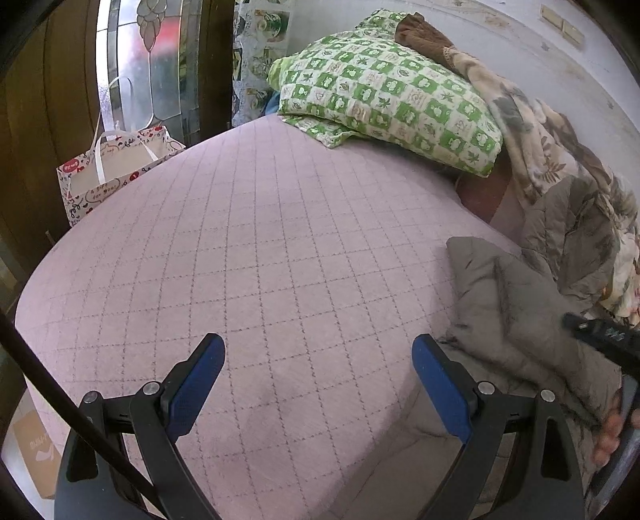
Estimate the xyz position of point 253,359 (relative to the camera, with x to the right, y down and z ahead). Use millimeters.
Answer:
(-56, 77, 194)

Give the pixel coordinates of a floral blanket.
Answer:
[560,168]

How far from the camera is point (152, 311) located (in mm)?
198

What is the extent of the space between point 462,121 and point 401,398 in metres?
0.44

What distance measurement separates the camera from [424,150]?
1.354 feet

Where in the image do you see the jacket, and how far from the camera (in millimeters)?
(516, 312), 186 millimeters

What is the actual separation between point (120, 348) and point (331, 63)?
604 millimetres

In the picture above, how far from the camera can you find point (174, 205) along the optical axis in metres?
0.30

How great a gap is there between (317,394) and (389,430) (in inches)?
2.81

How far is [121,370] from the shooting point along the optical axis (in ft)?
0.50

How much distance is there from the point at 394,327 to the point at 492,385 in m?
0.18

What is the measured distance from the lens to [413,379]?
205 millimetres

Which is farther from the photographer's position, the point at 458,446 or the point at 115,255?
the point at 115,255

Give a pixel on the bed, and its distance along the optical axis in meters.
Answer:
(259, 249), 0.275 meters

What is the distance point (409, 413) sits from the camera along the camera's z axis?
0.17 m

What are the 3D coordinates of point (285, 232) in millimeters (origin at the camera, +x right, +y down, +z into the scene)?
(-41, -44, 300)

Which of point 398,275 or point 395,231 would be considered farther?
point 395,231

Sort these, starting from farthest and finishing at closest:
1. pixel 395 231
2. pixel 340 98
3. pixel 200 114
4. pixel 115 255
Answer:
pixel 200 114 → pixel 340 98 → pixel 395 231 → pixel 115 255

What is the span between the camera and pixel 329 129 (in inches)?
18.89

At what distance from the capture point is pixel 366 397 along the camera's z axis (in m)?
0.19
